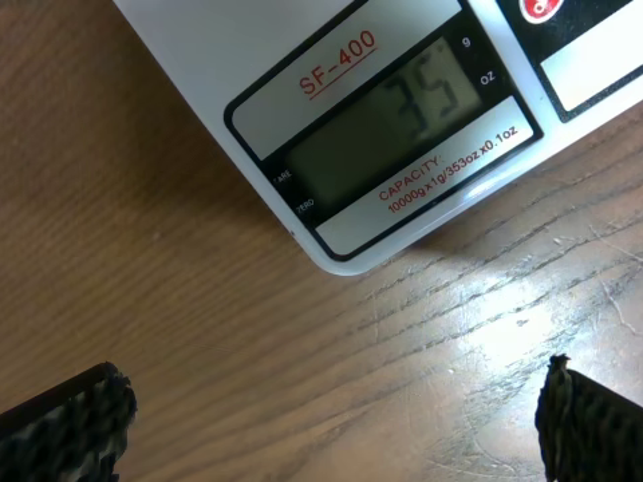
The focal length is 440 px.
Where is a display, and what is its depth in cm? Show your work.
Position in the image: (425, 98)
Opposite edges: (308, 187), (463, 71)
Size in the image = √((463 - 308)² + (187 - 71)²) = 194 px
Physical size ≈ 5.1 cm
Depth = focal length × physical size / size in the image = 440 × 5.1 / 194 = 11.6 cm
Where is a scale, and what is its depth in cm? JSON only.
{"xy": [381, 106], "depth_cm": 11.4}
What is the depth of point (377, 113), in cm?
11.5
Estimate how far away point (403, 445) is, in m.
0.165
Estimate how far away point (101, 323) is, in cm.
16.8
